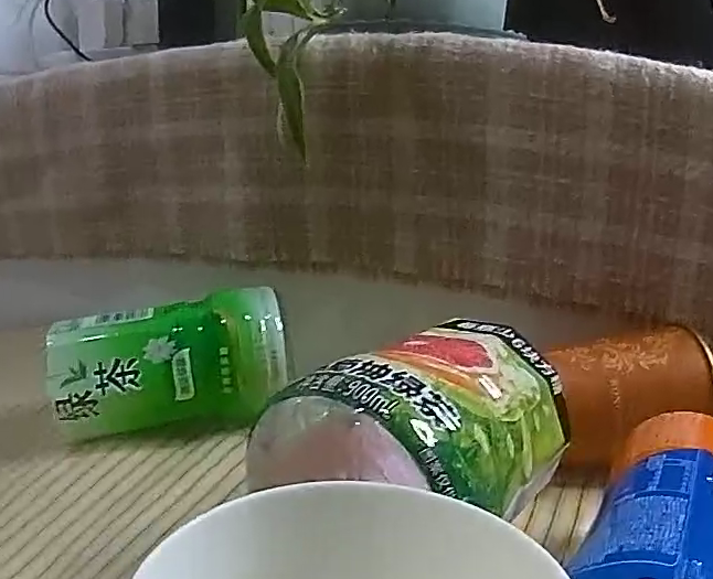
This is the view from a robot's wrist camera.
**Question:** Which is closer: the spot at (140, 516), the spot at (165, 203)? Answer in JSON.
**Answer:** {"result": "spot at (140, 516)"}

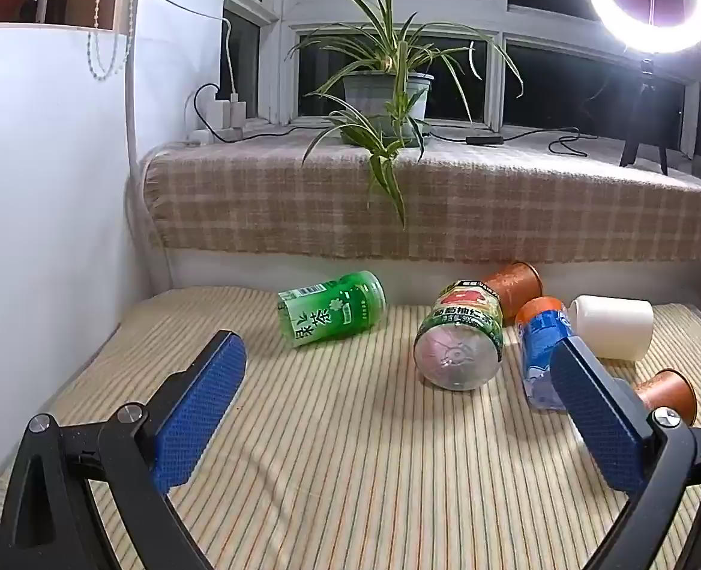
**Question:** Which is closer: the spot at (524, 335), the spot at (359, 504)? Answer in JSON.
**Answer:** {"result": "spot at (359, 504)"}

